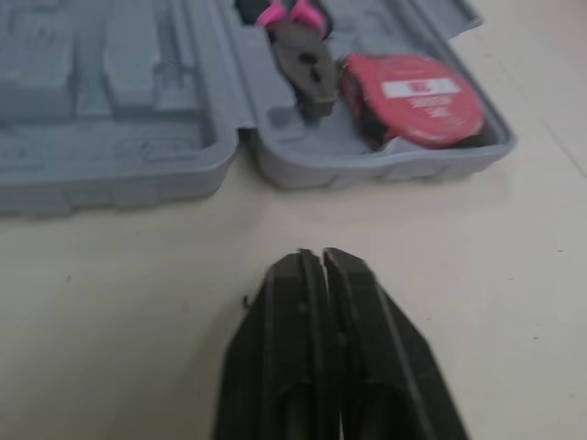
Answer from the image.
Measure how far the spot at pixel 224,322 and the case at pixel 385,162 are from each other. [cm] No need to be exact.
About 8 cm
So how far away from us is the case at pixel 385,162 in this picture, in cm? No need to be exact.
About 14 cm
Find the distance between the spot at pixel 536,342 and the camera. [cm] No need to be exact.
About 14 cm
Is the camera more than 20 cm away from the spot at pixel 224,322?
Nope
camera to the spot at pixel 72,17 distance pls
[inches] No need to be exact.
About 6 in
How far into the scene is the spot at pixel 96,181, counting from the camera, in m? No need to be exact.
About 0.10 m
